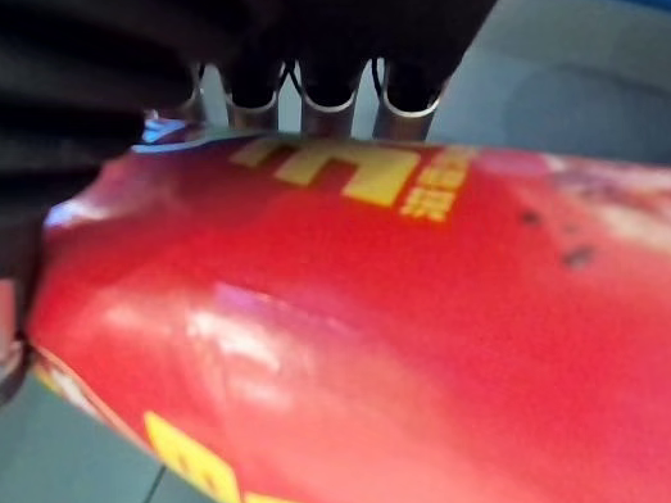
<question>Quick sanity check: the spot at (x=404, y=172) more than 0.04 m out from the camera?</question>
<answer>Yes.</answer>
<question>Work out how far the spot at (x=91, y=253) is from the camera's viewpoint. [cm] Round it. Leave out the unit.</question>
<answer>7</answer>
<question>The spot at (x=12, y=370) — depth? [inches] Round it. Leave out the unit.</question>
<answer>3</answer>
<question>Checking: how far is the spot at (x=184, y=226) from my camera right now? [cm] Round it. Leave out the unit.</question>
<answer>7</answer>
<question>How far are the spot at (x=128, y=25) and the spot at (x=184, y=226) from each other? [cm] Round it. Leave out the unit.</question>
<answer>3</answer>
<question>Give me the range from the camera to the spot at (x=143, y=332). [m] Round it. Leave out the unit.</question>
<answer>0.07</answer>
